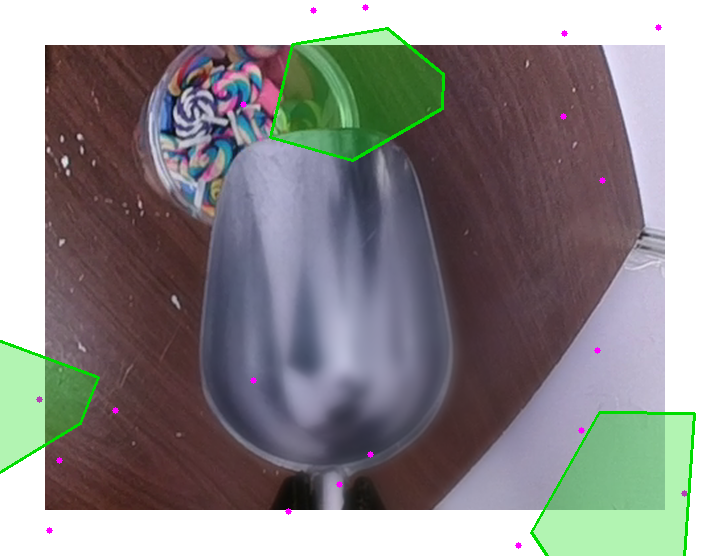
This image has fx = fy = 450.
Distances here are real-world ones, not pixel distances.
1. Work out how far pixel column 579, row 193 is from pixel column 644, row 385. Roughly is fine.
approx. 0.26 m
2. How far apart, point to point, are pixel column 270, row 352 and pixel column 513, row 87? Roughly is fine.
approx. 0.36 m
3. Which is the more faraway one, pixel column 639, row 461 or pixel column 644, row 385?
pixel column 644, row 385
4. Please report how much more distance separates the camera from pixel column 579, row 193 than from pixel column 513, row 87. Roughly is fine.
approx. 0.09 m
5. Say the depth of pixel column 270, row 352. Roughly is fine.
approx. 0.09 m
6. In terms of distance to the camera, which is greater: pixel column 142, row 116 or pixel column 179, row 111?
pixel column 142, row 116
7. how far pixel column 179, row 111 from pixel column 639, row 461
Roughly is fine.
approx. 0.55 m
